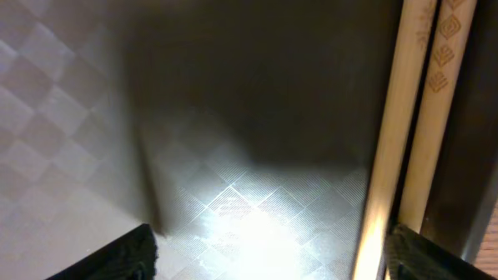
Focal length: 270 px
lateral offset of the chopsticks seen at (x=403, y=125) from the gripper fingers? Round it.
Should be 4 cm to the right.
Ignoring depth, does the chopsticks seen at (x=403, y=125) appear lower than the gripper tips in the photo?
No.
